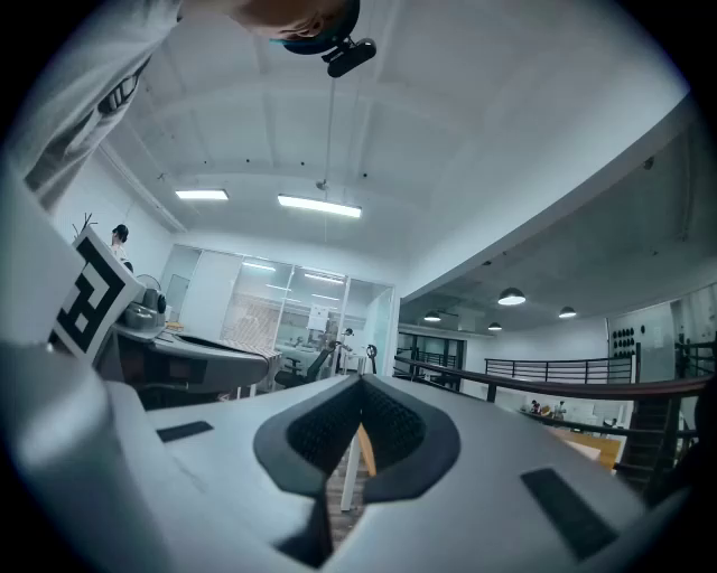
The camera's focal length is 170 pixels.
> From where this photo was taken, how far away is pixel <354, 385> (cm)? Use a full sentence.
As far as I can tell, pixel <354, 385> is 10 centimetres from the camera.
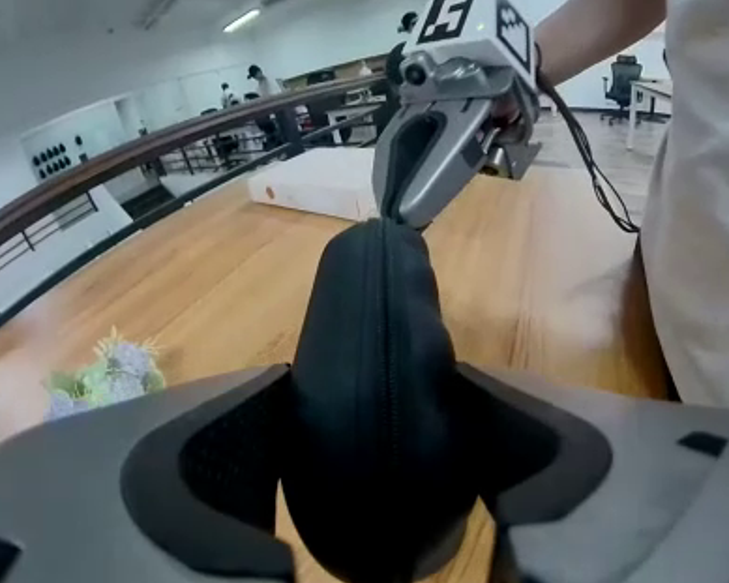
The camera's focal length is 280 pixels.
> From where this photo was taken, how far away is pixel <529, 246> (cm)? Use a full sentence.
As far as I can tell, pixel <529, 246> is 34 centimetres from the camera.
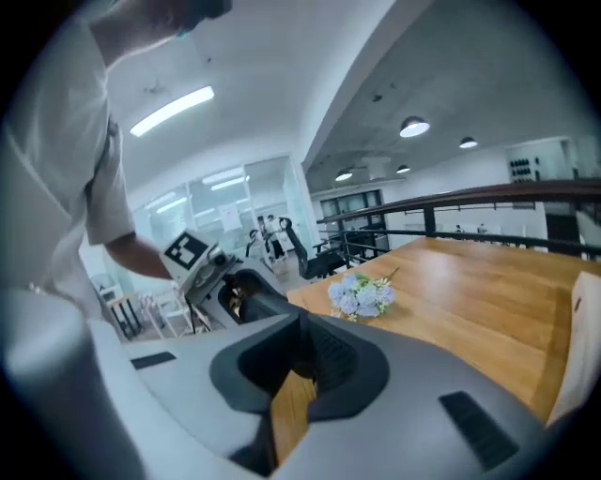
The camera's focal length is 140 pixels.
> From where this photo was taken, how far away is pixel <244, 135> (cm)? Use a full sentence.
As far as I can tell, pixel <244, 135> is 213 centimetres from the camera.
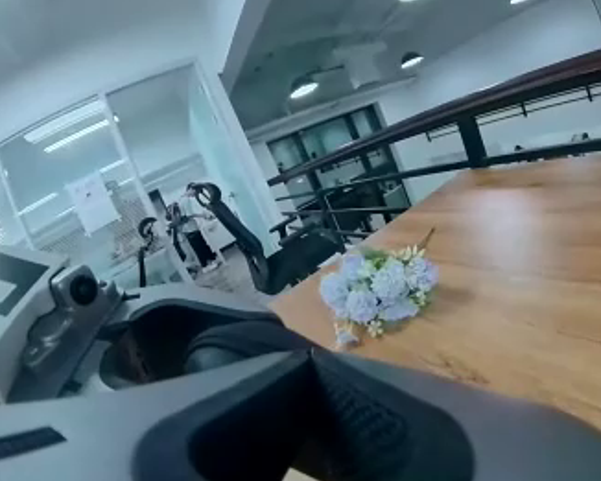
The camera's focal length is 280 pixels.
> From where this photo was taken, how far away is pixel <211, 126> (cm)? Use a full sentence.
As far as I can tell, pixel <211, 126> is 258 centimetres from the camera.
